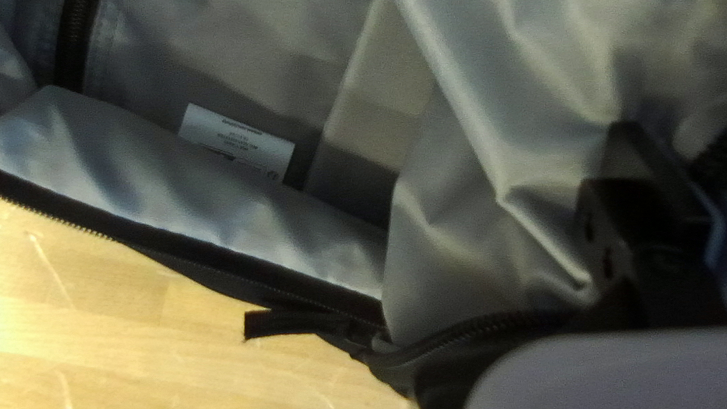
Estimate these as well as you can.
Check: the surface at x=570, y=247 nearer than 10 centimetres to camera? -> no
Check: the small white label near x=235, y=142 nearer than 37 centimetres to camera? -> yes
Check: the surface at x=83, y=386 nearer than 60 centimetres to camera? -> yes
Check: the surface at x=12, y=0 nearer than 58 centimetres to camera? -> yes
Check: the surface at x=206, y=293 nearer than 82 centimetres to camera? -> yes
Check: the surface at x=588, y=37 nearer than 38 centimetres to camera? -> yes
